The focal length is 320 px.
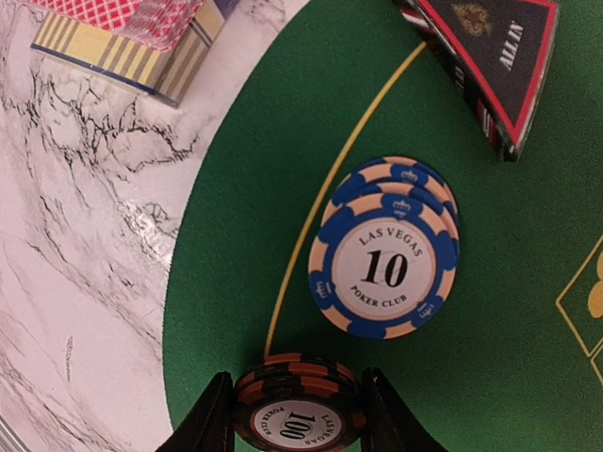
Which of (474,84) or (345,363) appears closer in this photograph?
(474,84)

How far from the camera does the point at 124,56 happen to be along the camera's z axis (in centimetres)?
7.6

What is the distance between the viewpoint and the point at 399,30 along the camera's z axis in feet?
0.281

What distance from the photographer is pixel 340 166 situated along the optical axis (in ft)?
0.303

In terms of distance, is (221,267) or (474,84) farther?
(221,267)

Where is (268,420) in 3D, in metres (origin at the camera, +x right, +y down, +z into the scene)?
(-0.007, 0.056, 0.081)

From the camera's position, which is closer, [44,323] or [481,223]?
[481,223]

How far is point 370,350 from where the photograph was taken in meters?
0.098

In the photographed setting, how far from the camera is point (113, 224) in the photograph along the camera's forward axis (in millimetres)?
103

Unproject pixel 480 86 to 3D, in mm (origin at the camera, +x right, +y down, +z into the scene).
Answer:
(53, -39, 76)

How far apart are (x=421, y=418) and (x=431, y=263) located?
67mm

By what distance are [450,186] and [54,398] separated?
0.201 metres

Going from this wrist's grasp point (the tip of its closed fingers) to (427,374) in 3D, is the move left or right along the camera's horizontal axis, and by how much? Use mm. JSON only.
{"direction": "right", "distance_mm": 45}

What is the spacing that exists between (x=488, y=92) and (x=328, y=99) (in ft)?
0.156

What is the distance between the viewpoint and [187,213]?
9.8cm

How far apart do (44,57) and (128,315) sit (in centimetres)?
11.6

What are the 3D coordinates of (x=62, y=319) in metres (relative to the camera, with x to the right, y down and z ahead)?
(-0.099, 0.041, 0.111)

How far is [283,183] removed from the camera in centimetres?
9.5

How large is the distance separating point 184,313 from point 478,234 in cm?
9.9

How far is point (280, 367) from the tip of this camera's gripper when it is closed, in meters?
0.017

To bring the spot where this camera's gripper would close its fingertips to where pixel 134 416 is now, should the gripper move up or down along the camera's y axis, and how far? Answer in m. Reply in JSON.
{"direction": "down", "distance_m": 0.033}

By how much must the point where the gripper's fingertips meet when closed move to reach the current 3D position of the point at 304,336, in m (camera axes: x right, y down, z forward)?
(0.002, -0.016, 0.006)

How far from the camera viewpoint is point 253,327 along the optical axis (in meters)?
0.100

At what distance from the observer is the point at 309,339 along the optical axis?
9.9 cm

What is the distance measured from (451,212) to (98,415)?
170mm
